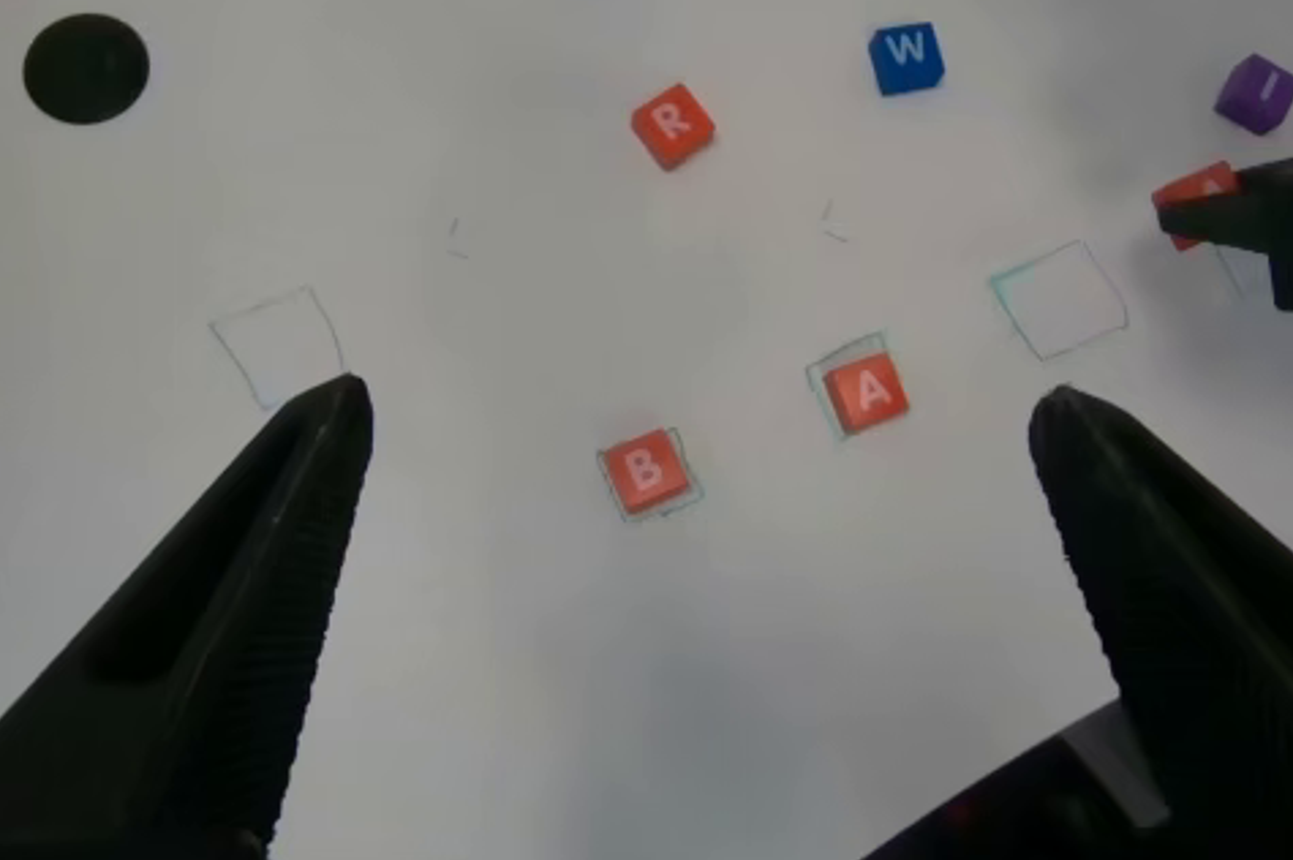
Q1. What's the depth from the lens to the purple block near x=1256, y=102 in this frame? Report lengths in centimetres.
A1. 45.3 centimetres

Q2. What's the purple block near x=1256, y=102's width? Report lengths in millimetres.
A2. 35 millimetres

